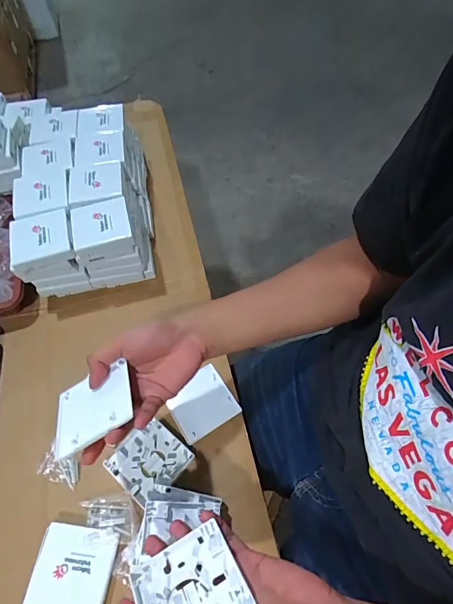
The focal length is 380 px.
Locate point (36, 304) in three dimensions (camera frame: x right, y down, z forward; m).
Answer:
(-0.323, 0.005, 0.639)

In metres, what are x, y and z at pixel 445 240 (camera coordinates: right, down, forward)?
(0.164, -0.046, 0.281)

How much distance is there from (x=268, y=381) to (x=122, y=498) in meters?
0.244

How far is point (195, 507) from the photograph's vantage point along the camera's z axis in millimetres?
430

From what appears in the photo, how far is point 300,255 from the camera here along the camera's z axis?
1.589 meters

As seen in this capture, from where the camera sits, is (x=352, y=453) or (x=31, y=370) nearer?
(x=352, y=453)

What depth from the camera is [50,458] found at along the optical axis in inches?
19.51

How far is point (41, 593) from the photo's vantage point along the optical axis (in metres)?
0.405

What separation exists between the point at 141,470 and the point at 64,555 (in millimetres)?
118

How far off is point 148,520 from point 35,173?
1.819 ft

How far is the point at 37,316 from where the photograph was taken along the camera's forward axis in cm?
63.6

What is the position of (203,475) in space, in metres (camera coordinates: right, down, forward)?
(-0.031, 0.226, 0.486)

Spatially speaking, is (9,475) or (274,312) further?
(9,475)

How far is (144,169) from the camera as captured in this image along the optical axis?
0.758 metres

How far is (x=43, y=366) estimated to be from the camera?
0.576 meters

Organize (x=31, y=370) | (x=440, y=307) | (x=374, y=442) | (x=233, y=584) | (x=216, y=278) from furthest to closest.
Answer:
(x=216, y=278) > (x=31, y=370) > (x=374, y=442) > (x=233, y=584) > (x=440, y=307)

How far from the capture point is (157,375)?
408mm

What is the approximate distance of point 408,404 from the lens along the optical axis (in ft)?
1.027

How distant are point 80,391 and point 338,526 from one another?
0.310 meters

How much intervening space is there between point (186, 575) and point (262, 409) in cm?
23.8

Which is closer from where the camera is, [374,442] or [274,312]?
[374,442]

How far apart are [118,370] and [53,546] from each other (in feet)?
0.743

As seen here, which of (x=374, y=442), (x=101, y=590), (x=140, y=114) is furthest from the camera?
(x=140, y=114)
